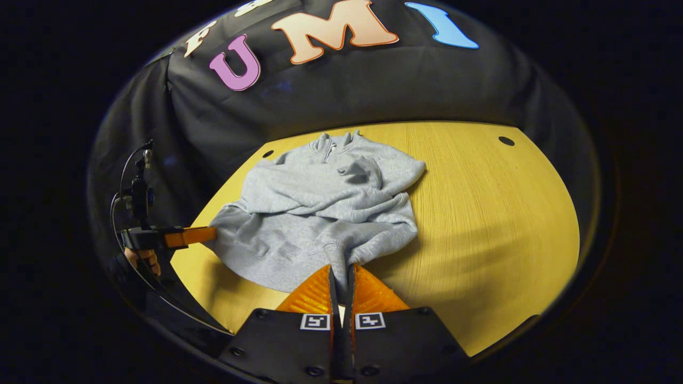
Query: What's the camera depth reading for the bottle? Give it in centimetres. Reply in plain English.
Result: I don't see any bottle in this image.
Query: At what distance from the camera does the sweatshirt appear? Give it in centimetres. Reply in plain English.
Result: The distance between the lens and the sweatshirt is 27.6 centimetres.
